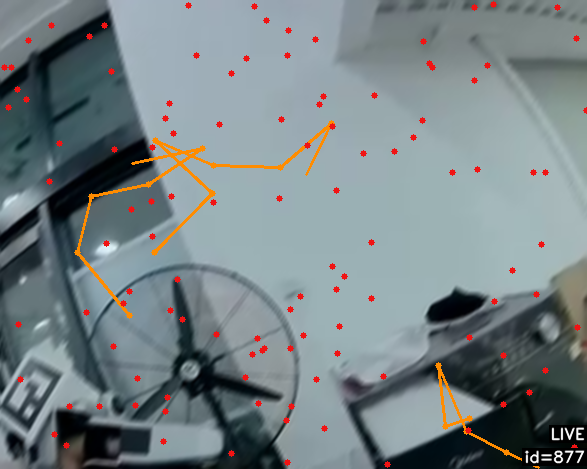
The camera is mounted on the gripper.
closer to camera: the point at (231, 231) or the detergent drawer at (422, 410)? The detergent drawer at (422, 410)
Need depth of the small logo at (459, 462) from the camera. ~0.27 m
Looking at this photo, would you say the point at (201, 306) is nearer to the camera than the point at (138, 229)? Yes
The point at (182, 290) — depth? ~1.06 m
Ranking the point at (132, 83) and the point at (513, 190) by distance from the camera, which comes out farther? The point at (132, 83)
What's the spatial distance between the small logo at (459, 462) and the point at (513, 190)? ~1.74 m
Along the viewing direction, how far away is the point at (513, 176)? ~1.57 m
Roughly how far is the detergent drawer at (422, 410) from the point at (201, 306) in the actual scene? ~0.90 m
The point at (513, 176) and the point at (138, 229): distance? ~2.31 m
